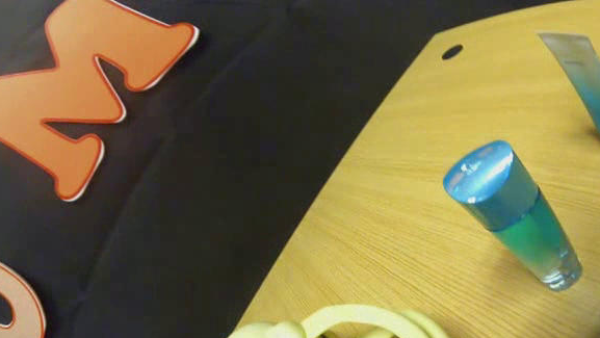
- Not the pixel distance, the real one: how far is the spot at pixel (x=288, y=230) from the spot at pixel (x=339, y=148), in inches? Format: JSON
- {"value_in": 9.0}
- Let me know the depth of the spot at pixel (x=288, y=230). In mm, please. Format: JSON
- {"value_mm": 674}
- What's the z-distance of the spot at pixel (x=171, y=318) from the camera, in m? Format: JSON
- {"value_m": 0.575}
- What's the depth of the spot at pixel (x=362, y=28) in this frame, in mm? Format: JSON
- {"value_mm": 725}
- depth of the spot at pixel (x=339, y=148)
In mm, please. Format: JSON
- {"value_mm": 724}
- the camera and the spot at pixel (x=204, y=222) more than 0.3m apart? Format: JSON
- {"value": true}
